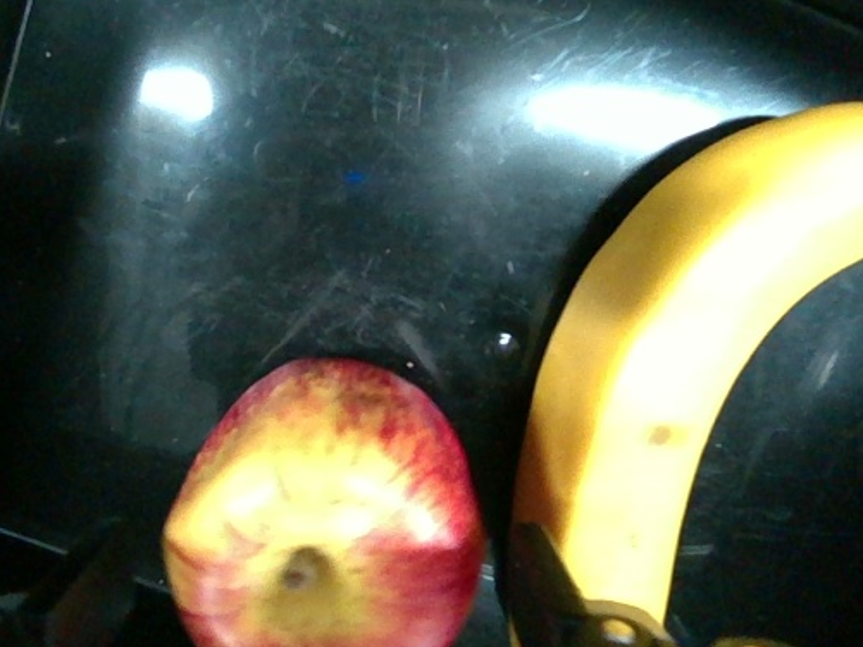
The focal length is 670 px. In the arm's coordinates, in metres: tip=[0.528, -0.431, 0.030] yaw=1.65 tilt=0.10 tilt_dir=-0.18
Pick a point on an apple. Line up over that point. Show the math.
Apple: at (321, 536)
Where the gripper would land: (320, 560)
Gap right in the picture ≈ 0.003 m
Gap up in the picture ≈ 0.023 m
Picture right, in the arm's axes = (cos(yaw), sin(yaw)) = (cos(1.65), sin(1.65)) = (-0.079, 0.997)
Picture up, in the arm's axes = (-sin(yaw), cos(yaw)) = (-0.997, -0.079)
Move = gap right * picture right + gap up * picture up = 0.003 * (-0.079, 0.997) + 0.023 * (-0.997, -0.079) = (-0.023, 0.001) m
New position = tip + move = (0.528, -0.431) + (-0.023, 0.001) = (0.505, -0.430) m
Distance to move = sqrt((-0.023)^2 + 0.001^2) = 0.023 m
Lined up already (within 0.02 m)? 0.023 >= 0.02, so no
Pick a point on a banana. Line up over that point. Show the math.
Banana: at (667, 389)
Where the gripper would land: (320, 560)
Gap right in the picture ≈ 0.078 m
Gap up in the picture ≈ 0.046 m
Picture right, in the arm's axes = (cos(yaw), sin(yaw)) = (cos(1.65), sin(1.65)) = (-0.079, 0.997)
Picture up, in the arm's axes = (-sin(yaw), cos(yaw)) = (-0.997, -0.079)
Move = gap right * picture right + gap up * picture up = 0.078 * (-0.079, 0.997) + 0.046 * (-0.997, -0.079) = (-0.052, 0.074) m
New position = tip + move = (0.528, -0.431) + (-0.052, 0.074) = (0.476, -0.357) m
Distance to move = sqrt((-0.052)^2 + 0.074^2) = 0.090 m
Lined up already (within 0.02 m)? 0.090 >= 0.02, so no
